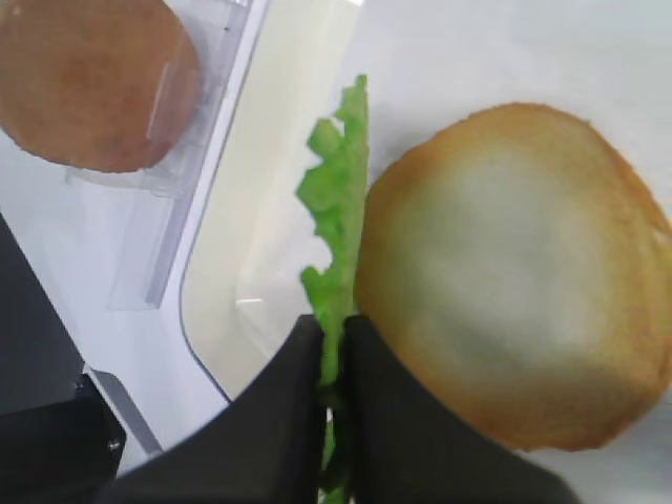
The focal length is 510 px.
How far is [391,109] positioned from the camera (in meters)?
0.186

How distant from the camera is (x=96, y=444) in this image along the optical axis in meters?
0.383

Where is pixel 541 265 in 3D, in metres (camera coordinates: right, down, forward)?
(0.052, 0.007, 0.132)

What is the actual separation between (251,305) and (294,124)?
3.44 inches

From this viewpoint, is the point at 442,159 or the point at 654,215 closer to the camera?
the point at 654,215

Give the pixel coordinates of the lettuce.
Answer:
(338,222)

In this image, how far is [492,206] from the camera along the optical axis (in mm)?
141

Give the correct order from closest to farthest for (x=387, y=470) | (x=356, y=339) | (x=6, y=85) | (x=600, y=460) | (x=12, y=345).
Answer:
(x=387, y=470) < (x=356, y=339) < (x=600, y=460) < (x=6, y=85) < (x=12, y=345)

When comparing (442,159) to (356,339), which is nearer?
(356,339)

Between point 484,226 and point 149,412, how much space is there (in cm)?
25.6

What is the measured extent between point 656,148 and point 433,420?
9.9 cm

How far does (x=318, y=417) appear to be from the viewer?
99mm

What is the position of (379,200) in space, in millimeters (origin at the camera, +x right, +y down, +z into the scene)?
(13, -12, 167)

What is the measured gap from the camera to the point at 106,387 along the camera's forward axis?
1.328ft

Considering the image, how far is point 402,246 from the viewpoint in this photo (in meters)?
0.161

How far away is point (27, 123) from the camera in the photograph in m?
0.228

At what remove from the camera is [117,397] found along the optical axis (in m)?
0.393

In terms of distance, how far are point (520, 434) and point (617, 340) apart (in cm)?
3.6
